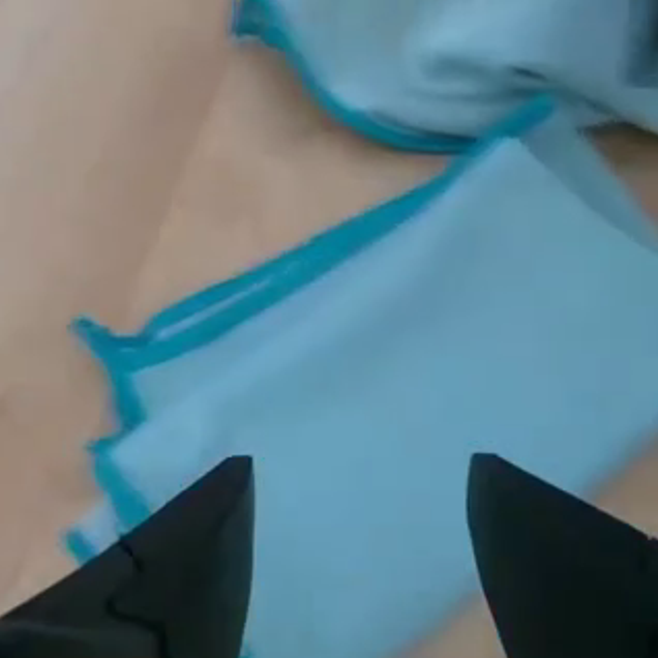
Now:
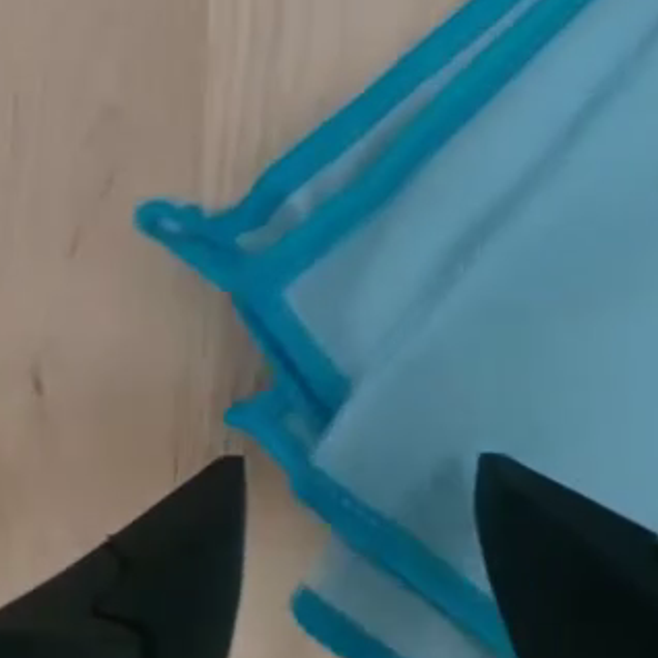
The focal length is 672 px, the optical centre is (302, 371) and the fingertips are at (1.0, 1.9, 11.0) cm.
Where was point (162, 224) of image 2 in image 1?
[86, 333]
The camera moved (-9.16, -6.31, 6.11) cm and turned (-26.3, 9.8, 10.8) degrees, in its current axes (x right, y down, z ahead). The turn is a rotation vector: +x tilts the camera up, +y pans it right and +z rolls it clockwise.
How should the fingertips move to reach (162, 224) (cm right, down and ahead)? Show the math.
Match in image 1: (86, 333)
Lens distortion: small
With the camera's turn undone = (86, 333) rotated by (26.3, -9.8, -10.8) degrees = (-129, 41)
Shift in x = -129 - 162 = -291 px
Pixels from centre = -129 - 302 = -431 px
Depth = (focal length · move right - pixels from centre · move ahead) / shift = (672 · (-9.16) - (-431) · 6.11) / (-291) = (-6155.52 - (-2633.41)) / (-291) = -3522.11 / (-291) = 12.1 cm
Right of the camera = (x - centre x) · depth / focal length = (162 - 302) · 12.1 / 672 = -2.5 cm
Down from the camera = (y - centre y) · depth / focal length = (224 - 371) · 12.1 / 672 = -2.6 cm
From the fingertips = (right, down, depth) - fingertips = (-2.5, -2.6, 12.1) - (1.0, 1.9, 11.0) = (-3.5, -4.5, 1.1) cm
Between the fingers? no
